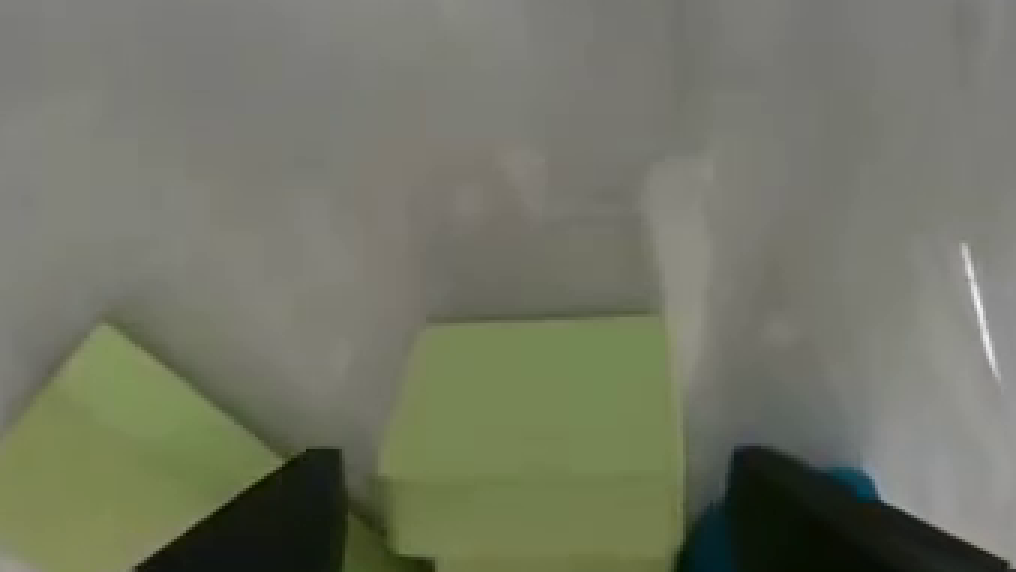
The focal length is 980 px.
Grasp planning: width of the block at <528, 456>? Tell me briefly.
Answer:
The breadth of the block at <528, 456> is about 3.0 centimeters.
